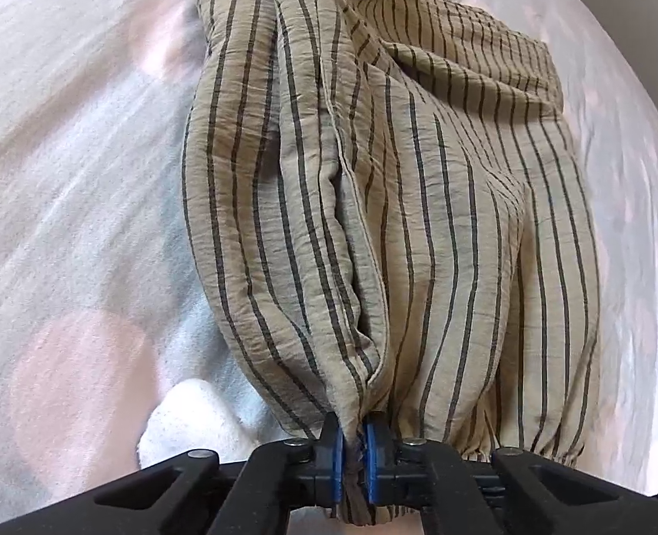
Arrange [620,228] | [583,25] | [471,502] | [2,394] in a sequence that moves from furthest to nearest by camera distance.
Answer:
[583,25] > [620,228] > [2,394] > [471,502]

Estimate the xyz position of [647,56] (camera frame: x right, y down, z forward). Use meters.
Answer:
(1.329, -0.973, 1.345)

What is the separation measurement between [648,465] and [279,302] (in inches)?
17.61

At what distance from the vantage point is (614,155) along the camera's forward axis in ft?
1.66

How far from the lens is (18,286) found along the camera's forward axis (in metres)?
0.13

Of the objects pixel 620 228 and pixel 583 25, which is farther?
pixel 583 25

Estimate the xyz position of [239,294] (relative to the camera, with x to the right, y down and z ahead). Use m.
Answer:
(-0.030, 0.009, 0.143)

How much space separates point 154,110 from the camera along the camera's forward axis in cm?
17.1

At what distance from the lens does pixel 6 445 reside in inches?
4.24

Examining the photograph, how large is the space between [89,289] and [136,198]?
40 millimetres

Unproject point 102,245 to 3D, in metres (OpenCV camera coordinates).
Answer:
(-0.084, -0.010, 0.147)

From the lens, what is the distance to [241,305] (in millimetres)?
142

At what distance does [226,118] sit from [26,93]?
89 mm

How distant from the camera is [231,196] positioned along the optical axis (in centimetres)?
15.1

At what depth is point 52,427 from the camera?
120mm

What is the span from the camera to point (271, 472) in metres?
0.08

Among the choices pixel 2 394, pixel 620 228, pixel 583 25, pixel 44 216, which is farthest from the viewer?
pixel 583 25

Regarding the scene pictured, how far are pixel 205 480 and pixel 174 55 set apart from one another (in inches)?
7.24

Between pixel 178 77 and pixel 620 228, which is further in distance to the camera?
pixel 620 228

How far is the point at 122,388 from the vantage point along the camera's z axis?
138mm

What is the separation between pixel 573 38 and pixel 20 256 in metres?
0.83

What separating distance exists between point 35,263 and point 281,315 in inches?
3.67

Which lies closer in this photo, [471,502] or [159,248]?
[471,502]
